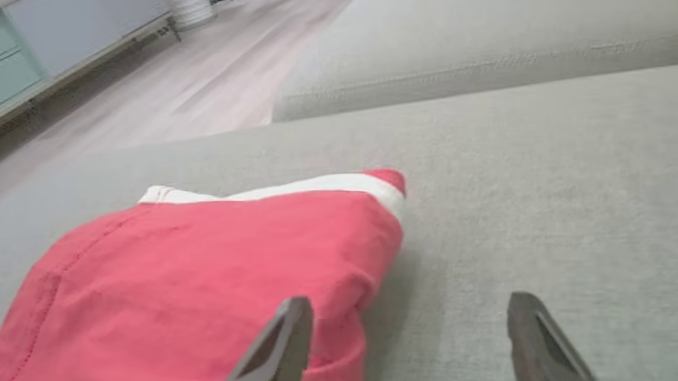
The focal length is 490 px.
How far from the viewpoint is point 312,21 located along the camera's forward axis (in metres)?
2.63

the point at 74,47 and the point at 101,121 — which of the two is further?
the point at 74,47

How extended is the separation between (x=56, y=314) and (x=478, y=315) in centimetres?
16.9

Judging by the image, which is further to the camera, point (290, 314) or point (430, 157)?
point (430, 157)

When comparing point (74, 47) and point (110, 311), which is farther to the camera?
point (74, 47)

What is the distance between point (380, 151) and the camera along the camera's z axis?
1.085 ft

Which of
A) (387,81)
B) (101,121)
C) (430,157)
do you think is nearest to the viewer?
(430,157)

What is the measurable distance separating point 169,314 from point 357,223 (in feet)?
0.24

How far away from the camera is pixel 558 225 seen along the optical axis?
207mm

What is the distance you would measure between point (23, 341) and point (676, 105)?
34.4 cm

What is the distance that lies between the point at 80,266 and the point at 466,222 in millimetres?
171

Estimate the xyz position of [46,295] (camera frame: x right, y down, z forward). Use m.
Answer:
(-0.119, 0.044, 0.210)

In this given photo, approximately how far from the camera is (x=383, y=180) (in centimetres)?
21.1

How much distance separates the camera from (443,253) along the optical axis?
0.22m

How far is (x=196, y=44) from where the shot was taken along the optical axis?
117.77 inches

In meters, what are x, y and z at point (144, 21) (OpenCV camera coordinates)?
(-1.042, -0.902, 2.959)

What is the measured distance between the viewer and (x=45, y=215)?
0.44 metres

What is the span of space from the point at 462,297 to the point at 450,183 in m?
0.09

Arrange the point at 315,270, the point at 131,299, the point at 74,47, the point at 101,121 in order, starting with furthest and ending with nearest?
the point at 74,47 > the point at 101,121 > the point at 131,299 > the point at 315,270

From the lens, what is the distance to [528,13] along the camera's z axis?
1.851ft

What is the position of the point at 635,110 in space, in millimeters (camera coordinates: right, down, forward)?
(173, -48, 275)

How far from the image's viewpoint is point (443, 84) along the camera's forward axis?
1.850ft

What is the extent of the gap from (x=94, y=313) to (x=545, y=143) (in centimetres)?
23.8
